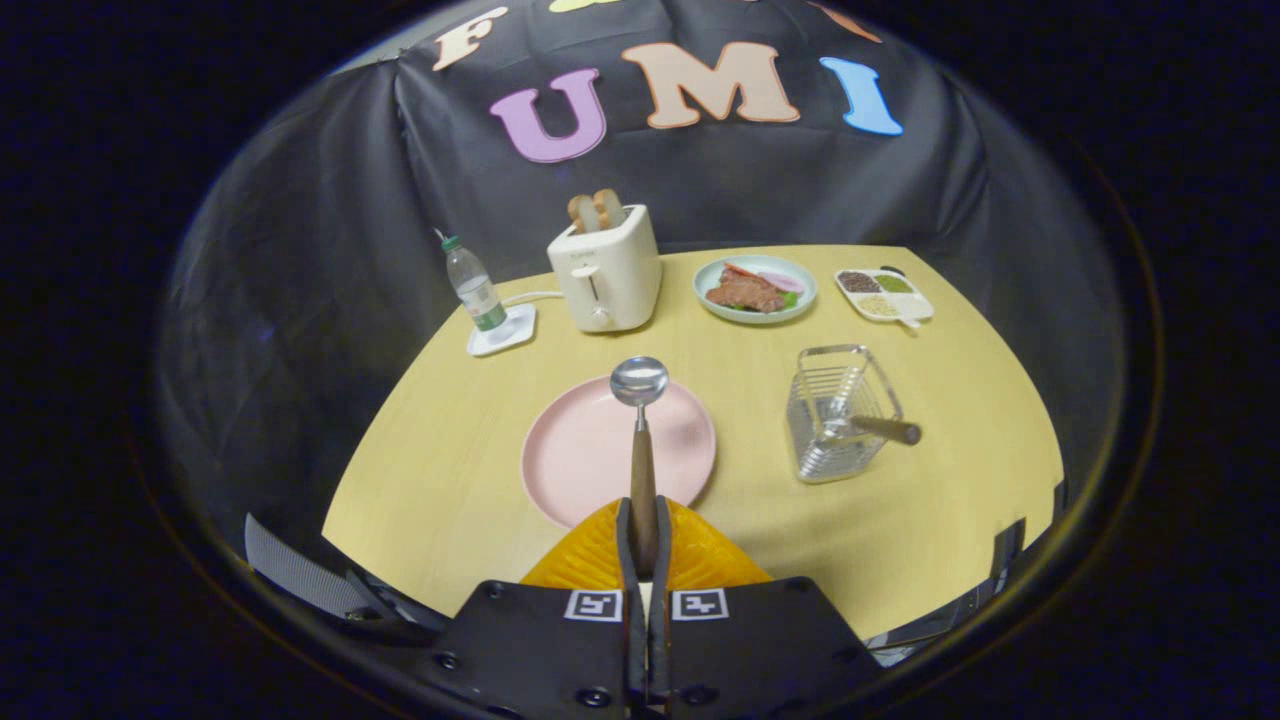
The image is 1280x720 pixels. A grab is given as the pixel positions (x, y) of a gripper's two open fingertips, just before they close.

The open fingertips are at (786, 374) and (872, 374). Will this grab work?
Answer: Yes

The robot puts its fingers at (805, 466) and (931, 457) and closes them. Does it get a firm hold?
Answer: No

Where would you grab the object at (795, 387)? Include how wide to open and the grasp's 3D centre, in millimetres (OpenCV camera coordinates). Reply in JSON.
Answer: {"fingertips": [[787, 374], [874, 378]], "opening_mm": 90, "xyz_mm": [172, 4, 269]}

